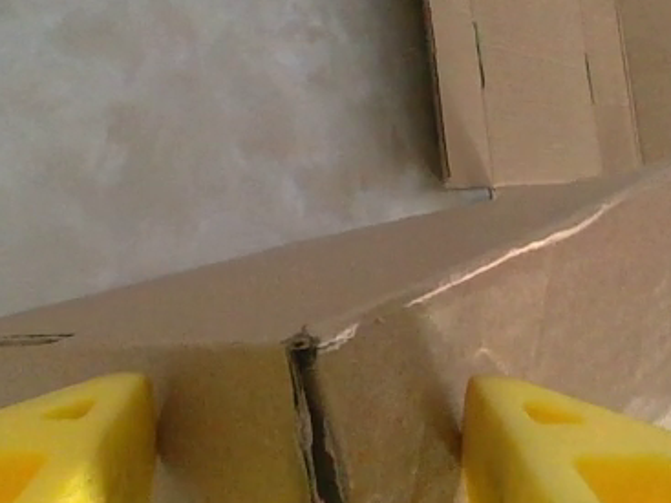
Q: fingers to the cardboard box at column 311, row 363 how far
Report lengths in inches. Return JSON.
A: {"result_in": 0.7}
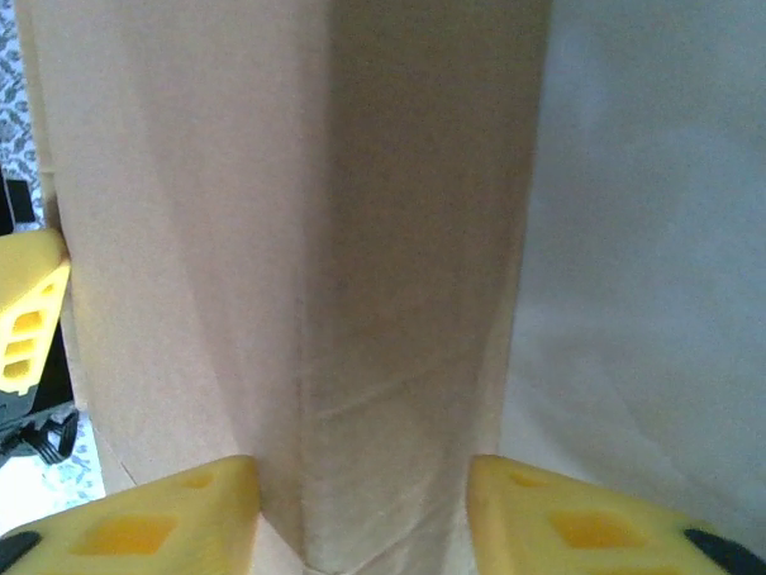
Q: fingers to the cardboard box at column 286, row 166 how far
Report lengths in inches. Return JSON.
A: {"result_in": 2.3}
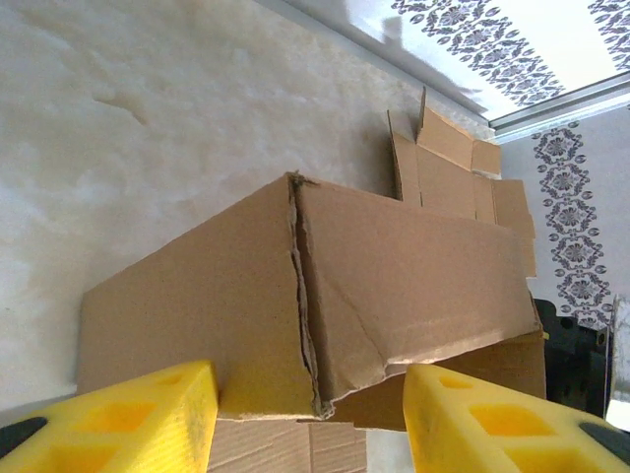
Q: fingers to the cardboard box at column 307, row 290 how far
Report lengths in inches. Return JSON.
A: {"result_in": 0.9}
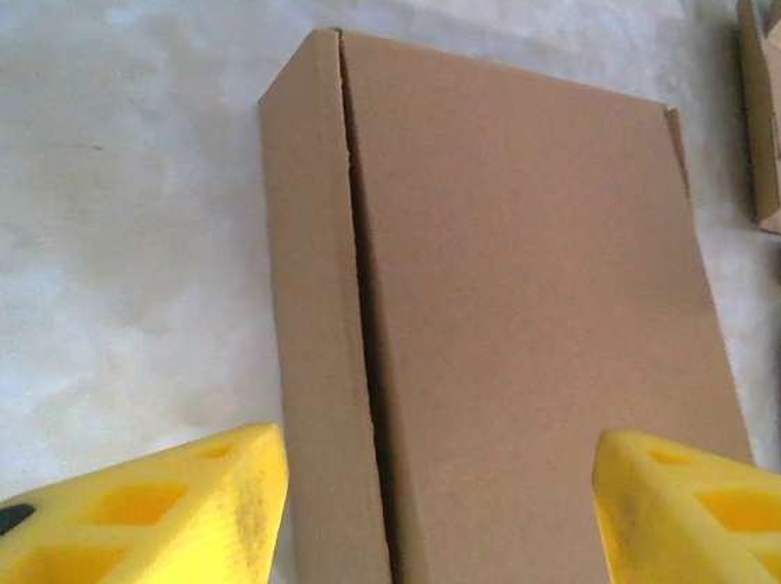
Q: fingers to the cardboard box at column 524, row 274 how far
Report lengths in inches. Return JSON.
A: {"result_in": 2.7}
